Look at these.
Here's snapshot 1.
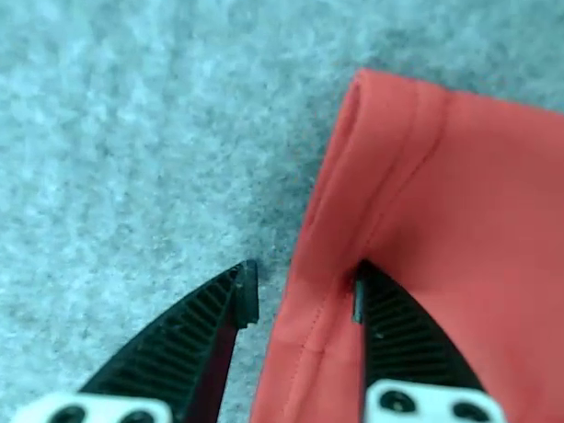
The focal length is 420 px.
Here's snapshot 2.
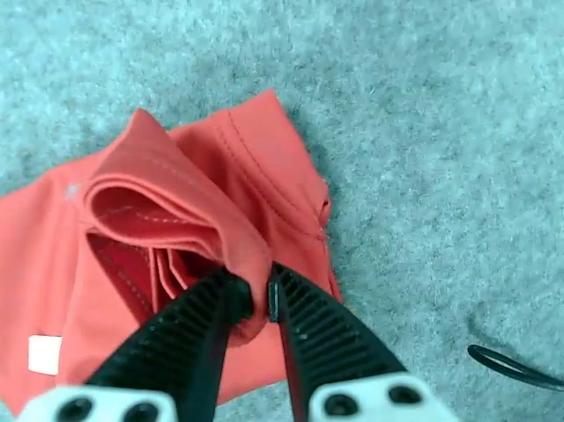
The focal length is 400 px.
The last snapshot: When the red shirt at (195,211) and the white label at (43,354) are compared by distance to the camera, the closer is the red shirt.
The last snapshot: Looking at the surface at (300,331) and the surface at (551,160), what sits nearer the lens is the surface at (300,331).
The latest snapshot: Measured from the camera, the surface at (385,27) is 17.7 centimetres away.
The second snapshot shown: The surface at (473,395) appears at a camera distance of 21.6 centimetres.
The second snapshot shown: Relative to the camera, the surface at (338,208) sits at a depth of 19.0 centimetres.
